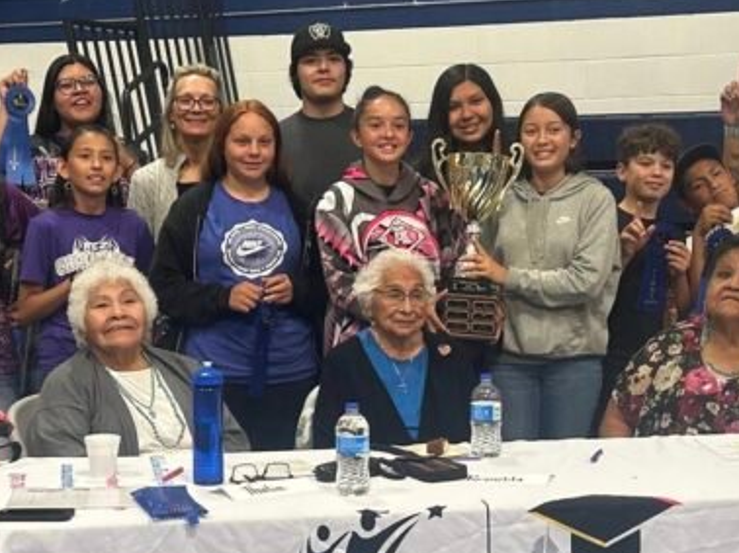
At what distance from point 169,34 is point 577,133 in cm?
359

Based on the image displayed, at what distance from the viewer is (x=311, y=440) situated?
3506 millimetres

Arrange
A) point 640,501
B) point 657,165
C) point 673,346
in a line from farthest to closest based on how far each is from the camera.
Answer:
point 657,165 > point 673,346 > point 640,501

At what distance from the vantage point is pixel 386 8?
7.39 m

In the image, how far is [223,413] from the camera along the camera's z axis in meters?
3.44

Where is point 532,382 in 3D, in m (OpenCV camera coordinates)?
(0.41, 0.27, 3.98)

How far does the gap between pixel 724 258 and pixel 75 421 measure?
58.4 inches

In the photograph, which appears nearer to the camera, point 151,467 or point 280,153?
point 151,467

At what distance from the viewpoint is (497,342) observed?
154 inches

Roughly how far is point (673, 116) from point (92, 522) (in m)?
4.66

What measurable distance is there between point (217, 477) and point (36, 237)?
4.04ft

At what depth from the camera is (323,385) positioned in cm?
354

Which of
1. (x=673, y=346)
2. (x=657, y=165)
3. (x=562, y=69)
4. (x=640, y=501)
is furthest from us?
(x=562, y=69)

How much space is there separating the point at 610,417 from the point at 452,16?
13.0 ft

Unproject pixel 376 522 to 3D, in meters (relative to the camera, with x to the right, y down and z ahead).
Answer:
(0.01, 0.44, 2.77)

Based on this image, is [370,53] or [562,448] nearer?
[562,448]

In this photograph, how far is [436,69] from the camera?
731 cm

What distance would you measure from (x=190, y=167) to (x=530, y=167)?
0.93m

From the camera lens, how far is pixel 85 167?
3.96 m

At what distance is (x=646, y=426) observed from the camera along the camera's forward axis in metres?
3.60

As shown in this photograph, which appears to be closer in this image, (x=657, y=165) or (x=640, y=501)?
(x=640, y=501)

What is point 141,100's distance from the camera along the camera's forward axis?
6.98 m

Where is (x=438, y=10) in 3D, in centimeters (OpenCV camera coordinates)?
(32, -122, 731)
